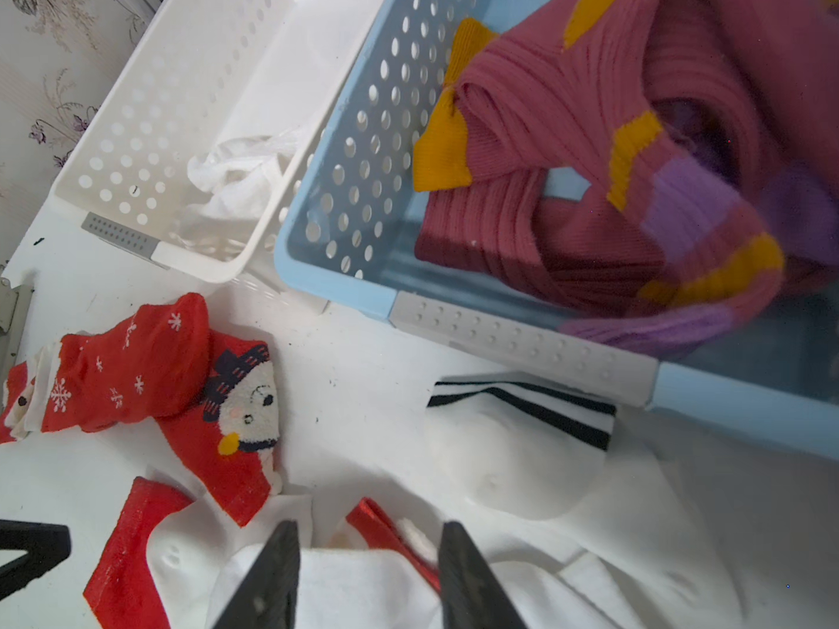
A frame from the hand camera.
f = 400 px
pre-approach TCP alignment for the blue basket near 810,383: Right 170 mm; up 0 mm.
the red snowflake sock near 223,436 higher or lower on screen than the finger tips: Higher.
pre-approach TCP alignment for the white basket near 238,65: Left 117 mm; up 120 mm.
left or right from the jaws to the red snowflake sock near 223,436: Left.
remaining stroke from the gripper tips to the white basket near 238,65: 357 mm.
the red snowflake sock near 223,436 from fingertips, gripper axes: Left 76 mm; down 61 mm; forward 101 mm.
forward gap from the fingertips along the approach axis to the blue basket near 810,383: 63 mm.
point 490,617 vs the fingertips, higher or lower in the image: Lower.
